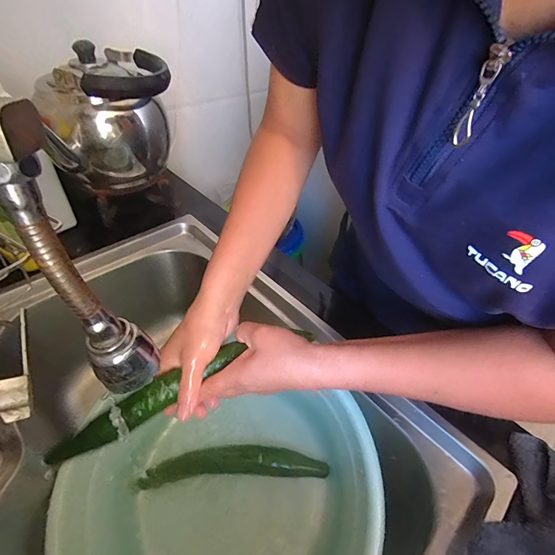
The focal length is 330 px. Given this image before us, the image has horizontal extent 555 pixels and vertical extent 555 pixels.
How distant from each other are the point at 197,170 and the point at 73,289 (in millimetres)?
811

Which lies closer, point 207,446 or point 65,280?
point 65,280

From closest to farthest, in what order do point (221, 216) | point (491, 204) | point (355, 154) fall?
1. point (491, 204)
2. point (355, 154)
3. point (221, 216)

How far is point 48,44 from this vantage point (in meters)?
0.701

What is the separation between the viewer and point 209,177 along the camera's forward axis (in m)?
0.943

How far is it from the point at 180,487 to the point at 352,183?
478 mm

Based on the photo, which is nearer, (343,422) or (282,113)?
(282,113)

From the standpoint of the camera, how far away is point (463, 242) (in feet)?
0.696

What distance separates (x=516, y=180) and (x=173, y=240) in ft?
1.778

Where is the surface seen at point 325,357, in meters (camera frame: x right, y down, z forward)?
(0.042, 0.070, 0.291)

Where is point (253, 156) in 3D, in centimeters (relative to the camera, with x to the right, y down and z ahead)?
(-2.7, -13.3, 36.5)

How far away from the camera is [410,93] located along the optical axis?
197 millimetres

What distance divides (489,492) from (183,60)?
93.3 centimetres

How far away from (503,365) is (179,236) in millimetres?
532

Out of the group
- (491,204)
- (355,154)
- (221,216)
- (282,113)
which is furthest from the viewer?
(221,216)

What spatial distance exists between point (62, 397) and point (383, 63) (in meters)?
0.639

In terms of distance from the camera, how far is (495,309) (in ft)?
0.792

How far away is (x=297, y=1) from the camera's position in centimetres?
22.4

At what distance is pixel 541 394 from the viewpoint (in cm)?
22.9

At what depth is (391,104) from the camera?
20.5 centimetres

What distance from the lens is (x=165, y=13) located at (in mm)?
686

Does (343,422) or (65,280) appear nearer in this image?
(65,280)

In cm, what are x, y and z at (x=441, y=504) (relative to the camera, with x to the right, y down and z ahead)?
(17.1, 23.6, 34.5)
